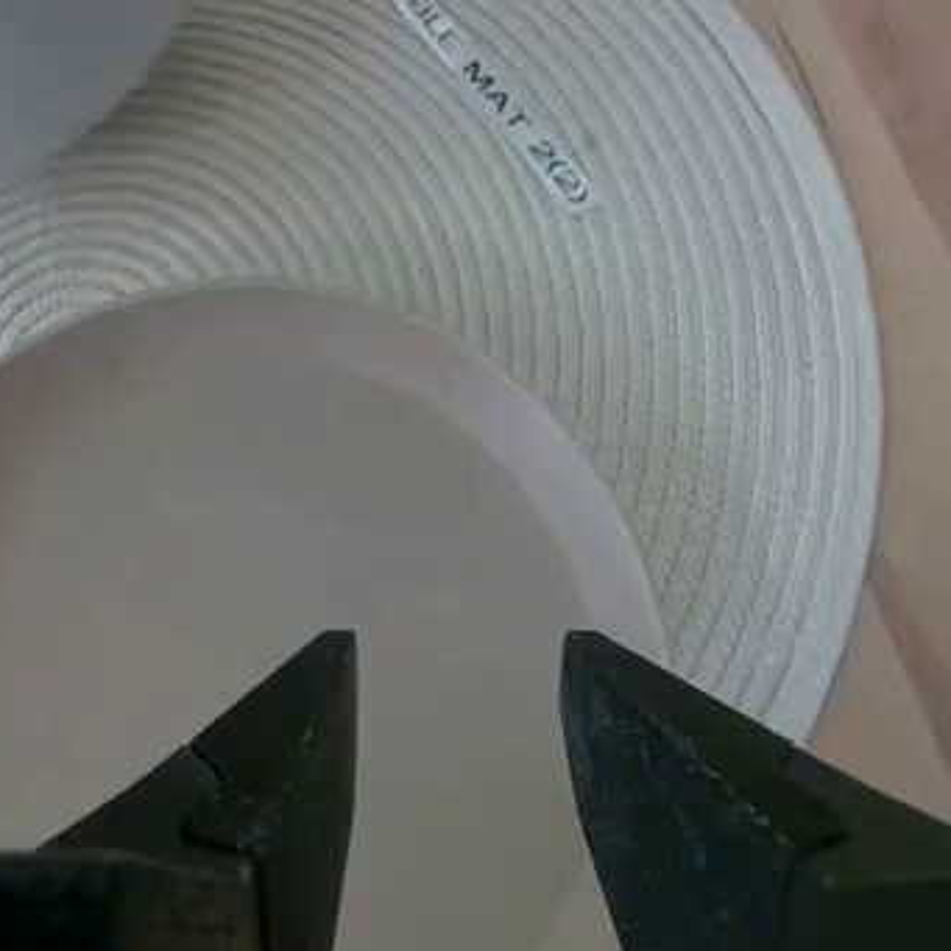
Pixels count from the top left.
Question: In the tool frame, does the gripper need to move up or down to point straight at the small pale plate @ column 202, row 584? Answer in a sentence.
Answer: Move down.

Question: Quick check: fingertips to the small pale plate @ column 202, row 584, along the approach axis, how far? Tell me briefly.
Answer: About 0.094 m.

